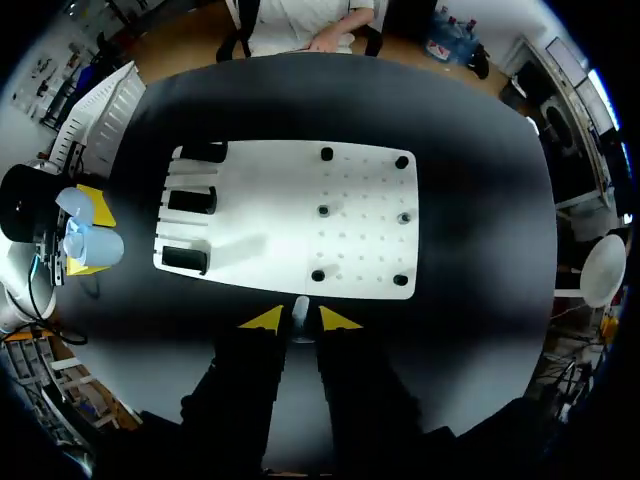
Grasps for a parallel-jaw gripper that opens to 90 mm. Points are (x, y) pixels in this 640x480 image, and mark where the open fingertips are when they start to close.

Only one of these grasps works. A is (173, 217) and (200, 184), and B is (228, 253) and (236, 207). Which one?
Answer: A

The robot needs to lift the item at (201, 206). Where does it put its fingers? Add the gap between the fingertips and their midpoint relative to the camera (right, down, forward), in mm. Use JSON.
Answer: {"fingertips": [[197, 223], [202, 185]], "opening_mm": 42, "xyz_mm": [-117, -31, 205]}

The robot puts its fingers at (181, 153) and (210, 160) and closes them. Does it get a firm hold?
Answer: No

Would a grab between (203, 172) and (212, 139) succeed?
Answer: Yes

